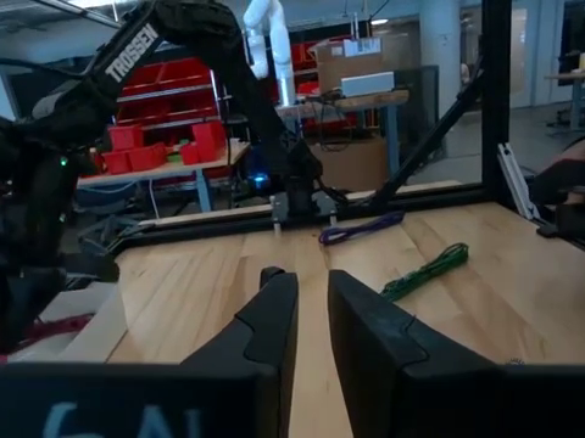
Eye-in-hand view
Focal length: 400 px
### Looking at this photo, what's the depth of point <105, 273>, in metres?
0.398 m.

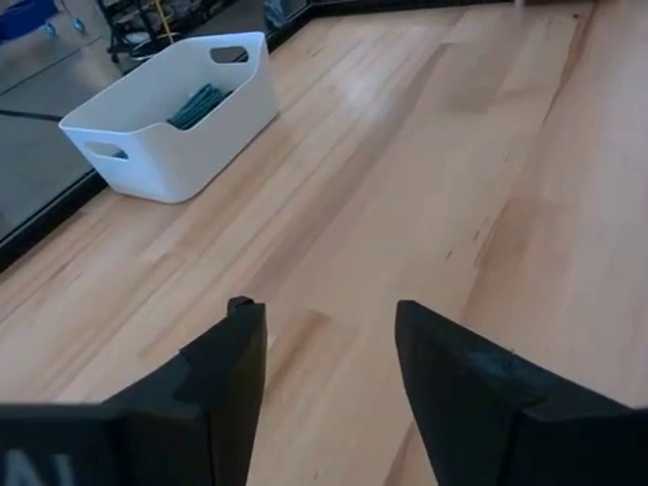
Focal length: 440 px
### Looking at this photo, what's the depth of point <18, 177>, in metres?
2.596 m.

